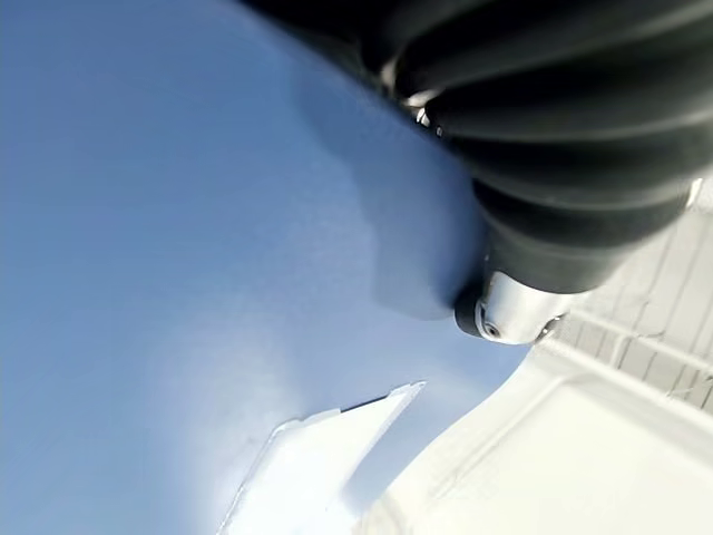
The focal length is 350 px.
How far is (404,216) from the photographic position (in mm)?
81

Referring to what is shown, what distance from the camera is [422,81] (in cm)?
5.9

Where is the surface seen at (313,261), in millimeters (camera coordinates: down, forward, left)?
(-6, 77, 11)

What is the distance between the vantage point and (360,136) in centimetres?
6.5

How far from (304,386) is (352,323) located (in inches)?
0.95

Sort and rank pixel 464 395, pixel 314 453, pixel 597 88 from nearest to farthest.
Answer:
1. pixel 597 88
2. pixel 314 453
3. pixel 464 395

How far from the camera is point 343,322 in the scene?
9.3cm

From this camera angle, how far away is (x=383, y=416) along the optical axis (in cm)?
14.7

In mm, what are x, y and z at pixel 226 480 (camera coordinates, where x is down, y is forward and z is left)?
(62, 112, 44)

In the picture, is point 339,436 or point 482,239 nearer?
point 482,239

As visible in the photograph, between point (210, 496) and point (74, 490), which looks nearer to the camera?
point (74, 490)

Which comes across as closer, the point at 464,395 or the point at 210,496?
the point at 210,496

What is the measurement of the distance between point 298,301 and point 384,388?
63 millimetres

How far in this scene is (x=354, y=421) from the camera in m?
0.13

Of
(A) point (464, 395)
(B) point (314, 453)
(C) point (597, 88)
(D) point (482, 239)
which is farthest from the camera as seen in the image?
(A) point (464, 395)

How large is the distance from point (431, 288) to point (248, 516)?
111 mm

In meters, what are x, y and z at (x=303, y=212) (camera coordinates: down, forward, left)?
(-0.015, 0.068, 0.012)

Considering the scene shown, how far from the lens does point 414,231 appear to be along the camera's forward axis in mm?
85

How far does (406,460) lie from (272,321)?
0.496ft

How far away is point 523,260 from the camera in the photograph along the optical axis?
3.13 inches

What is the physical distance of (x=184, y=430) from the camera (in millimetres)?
88

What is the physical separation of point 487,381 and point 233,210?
0.491 feet

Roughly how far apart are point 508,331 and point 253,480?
99mm
